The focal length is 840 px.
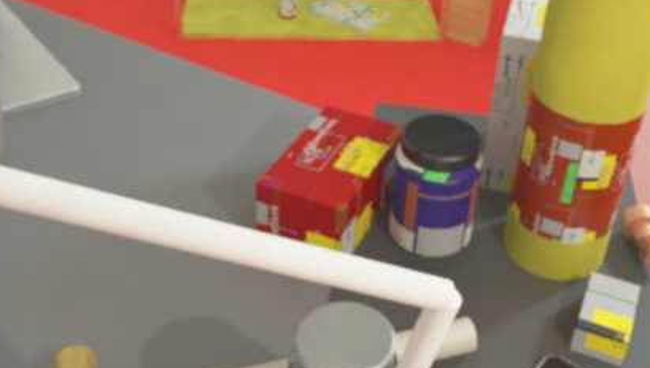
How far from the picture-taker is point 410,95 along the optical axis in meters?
2.43

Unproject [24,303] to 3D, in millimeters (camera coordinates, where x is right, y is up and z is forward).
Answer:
(-216, -86, 653)

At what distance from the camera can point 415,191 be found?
0.65 metres

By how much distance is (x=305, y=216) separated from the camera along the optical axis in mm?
665

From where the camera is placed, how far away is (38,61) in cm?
90.7

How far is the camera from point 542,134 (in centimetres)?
61.1

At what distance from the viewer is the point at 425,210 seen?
66.0 cm

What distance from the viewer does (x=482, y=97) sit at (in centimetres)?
243.2

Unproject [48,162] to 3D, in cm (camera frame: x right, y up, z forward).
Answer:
(-24.5, 2.1, 78.9)

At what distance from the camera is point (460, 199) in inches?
25.78

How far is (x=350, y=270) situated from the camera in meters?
0.30
